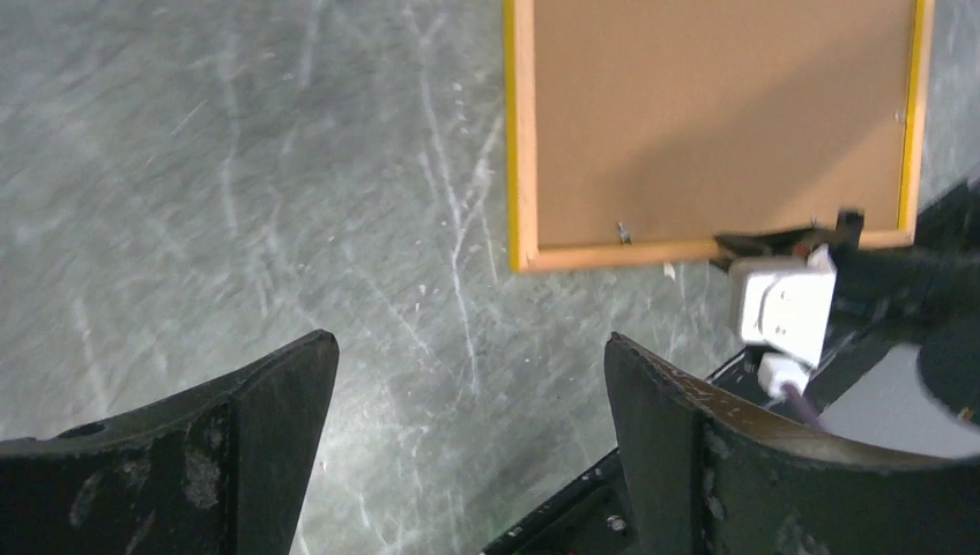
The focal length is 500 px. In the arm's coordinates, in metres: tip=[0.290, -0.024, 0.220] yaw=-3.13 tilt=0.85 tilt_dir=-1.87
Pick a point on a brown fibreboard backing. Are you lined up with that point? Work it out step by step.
Brown fibreboard backing: at (719, 110)
Spot straight below the gripper: (383, 278)
Offset right in the image ≈ 0.281 m
Offset up in the image ≈ 0.138 m
Image right, in the arm's axes = (cos(yaw), sin(yaw)) = (cos(-3.13), sin(-3.13)) = (-1.000, -0.012)
Image up, in the arm's axes = (-sin(yaw), cos(yaw)) = (0.012, -1.000)
Move = offset right × image right + offset up × image up = 0.281 × (-1.000, -0.012) + 0.138 × (0.012, -1.000) = (-0.279, -0.141) m
Goal = tip + move = (0.290, -0.024) + (-0.279, -0.141) = (0.011, -0.165) m
Distance to move = √((-0.279)² + (-0.141)²) = 0.313 m
Lined up (within 0.02 m)? 0.313 ≥ 0.02, so no
